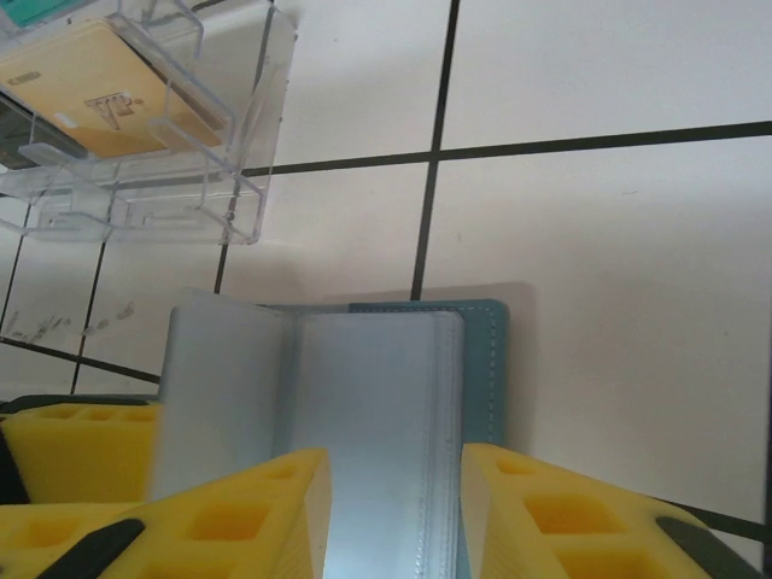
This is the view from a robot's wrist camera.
Q1. Is the gripper horizontally offset to the right of the orange-tan card seen at (x=85, y=85)? Return a boolean.
A1. true

Q2. Against the orange-tan card seen at (x=85, y=85), is the open card holder seen at (x=374, y=386) positioned right or left in this shot?
A2. right

Q3. Would a 7 cm advance along the gripper axis move the fingertips beyond the level of the orange-tan card seen at (x=85, y=85)? Return a boolean.
A3. false

Q4. which way does the orange-tan card seen at (x=85, y=85) move in the image to get to the open card holder seen at (x=374, y=386), up or down?
A4. down

